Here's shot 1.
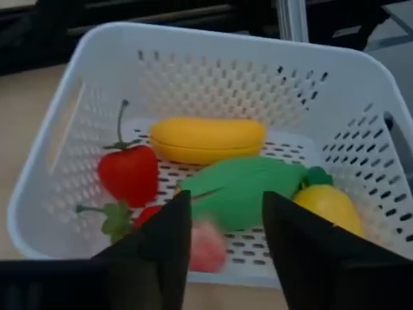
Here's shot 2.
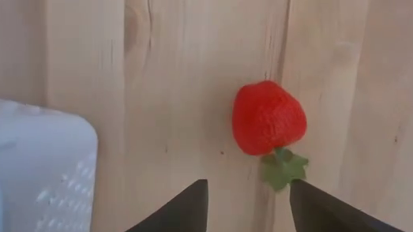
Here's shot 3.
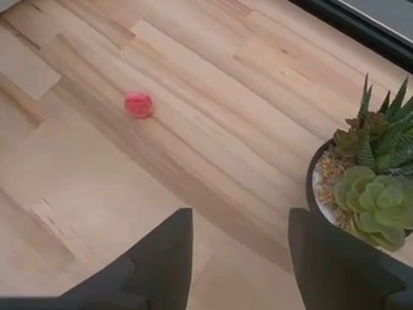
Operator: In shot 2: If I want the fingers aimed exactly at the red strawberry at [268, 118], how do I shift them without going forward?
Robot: Right by 0.9 centimetres, up by 2.2 centimetres.
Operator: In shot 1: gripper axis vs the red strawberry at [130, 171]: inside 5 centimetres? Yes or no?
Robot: No.
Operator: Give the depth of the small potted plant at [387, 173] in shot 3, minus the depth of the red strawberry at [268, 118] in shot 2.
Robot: 15.5 centimetres.
